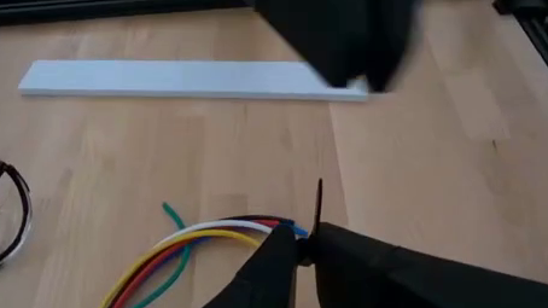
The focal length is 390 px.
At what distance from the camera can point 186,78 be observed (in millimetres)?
447

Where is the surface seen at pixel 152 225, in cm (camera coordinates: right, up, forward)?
(-10.8, -6.3, 34.2)

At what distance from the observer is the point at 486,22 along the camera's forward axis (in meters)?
0.494

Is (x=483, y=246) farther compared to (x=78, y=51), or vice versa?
(x=78, y=51)

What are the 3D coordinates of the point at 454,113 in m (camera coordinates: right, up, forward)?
(0.186, 0.041, 0.404)

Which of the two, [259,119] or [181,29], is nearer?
[259,119]

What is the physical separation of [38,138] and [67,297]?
189 mm

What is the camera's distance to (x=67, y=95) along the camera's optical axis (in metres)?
0.449

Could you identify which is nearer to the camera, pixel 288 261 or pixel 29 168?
pixel 288 261

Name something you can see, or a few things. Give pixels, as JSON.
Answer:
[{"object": "cables", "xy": [177, 255]}, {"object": "strip", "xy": [319, 200]}]

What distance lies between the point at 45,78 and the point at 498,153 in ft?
1.637

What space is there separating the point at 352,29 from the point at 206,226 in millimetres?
281

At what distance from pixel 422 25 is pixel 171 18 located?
325mm

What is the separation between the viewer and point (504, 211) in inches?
13.16

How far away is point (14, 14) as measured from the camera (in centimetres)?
53.2

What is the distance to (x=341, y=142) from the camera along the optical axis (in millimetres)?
388

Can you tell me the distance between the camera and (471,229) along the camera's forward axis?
32.5 cm

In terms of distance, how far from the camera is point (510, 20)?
1.621ft
